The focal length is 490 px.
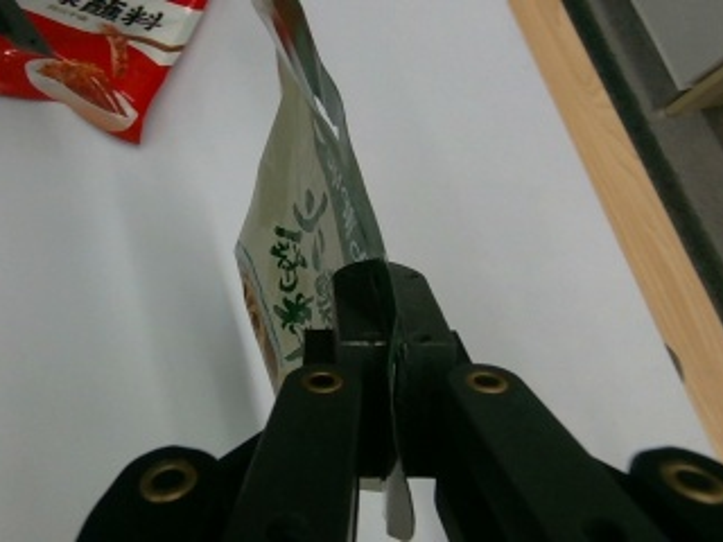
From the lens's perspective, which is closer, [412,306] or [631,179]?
[412,306]

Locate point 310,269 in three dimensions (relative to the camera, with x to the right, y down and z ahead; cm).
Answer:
(-1.5, 0.0, 14.2)

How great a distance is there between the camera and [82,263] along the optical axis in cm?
28.7

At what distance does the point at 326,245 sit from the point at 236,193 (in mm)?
222

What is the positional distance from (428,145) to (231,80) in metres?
0.156

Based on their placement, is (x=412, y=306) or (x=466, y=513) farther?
(x=412, y=306)

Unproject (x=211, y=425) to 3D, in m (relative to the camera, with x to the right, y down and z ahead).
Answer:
(-0.088, 0.090, 0.281)

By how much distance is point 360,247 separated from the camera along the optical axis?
0.107 meters

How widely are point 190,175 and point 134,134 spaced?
0.043 metres

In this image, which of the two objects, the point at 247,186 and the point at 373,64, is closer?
the point at 247,186

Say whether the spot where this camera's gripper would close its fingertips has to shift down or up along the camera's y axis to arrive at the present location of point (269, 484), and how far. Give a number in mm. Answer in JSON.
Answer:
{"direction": "down", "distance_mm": 16}

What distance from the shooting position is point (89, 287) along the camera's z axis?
0.931ft

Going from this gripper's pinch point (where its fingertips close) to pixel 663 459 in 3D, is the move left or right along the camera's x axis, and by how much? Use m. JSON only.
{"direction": "right", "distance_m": 0.033}

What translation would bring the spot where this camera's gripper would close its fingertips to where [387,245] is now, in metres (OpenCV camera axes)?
(0.016, -0.025, 0.236)

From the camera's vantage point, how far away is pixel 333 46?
1.282 ft

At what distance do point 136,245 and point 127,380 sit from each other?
8.4 centimetres

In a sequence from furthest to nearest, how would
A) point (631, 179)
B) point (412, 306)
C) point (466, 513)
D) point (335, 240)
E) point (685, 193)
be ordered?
point (685, 193) > point (631, 179) > point (335, 240) > point (412, 306) > point (466, 513)

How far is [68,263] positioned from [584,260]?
1.198 ft

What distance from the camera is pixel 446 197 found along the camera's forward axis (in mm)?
375

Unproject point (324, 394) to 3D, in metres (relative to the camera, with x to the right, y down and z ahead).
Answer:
(-0.005, 0.017, 0.068)

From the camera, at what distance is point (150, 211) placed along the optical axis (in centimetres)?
30.8

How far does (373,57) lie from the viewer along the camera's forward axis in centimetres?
39.9

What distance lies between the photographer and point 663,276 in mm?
437

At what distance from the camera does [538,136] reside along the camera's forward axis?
1.377ft

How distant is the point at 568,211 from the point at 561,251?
3.8cm

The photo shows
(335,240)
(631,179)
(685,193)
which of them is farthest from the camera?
(685,193)

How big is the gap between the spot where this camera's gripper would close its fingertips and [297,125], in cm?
5.0
